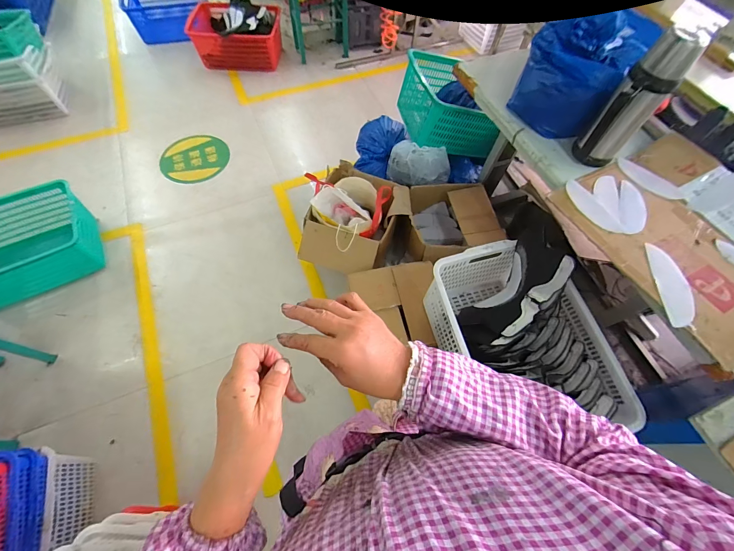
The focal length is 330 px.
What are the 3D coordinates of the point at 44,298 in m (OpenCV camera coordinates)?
(-1.455, 0.104, 1.486)

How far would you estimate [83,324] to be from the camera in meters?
1.438

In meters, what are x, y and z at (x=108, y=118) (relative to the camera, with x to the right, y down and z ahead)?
(-1.660, -1.009, 2.118)

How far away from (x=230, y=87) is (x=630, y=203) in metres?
2.398

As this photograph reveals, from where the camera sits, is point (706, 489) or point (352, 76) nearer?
point (706, 489)

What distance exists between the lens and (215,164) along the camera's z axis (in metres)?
1.943

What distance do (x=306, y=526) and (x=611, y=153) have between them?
45.58 inches

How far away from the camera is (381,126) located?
1.664 metres

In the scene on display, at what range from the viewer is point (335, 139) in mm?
2147

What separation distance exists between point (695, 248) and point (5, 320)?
8.162 feet

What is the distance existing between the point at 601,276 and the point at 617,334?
0.395 m

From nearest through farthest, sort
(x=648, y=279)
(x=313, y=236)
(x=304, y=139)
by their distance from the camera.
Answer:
1. (x=648, y=279)
2. (x=313, y=236)
3. (x=304, y=139)

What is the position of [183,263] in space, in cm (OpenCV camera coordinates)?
(-89.1, -6.0, 159.5)

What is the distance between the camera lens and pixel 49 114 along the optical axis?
202.4 cm

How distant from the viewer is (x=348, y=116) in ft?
7.364

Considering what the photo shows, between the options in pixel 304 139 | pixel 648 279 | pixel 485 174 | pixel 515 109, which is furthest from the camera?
pixel 304 139

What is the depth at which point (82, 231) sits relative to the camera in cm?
152.4

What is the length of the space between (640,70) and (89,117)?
2.779m

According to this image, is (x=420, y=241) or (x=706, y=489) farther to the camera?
(x=420, y=241)

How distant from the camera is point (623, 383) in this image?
0.888 meters

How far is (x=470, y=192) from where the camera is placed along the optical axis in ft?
4.732

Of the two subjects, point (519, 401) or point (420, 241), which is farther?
point (420, 241)

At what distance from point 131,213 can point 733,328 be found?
7.712ft
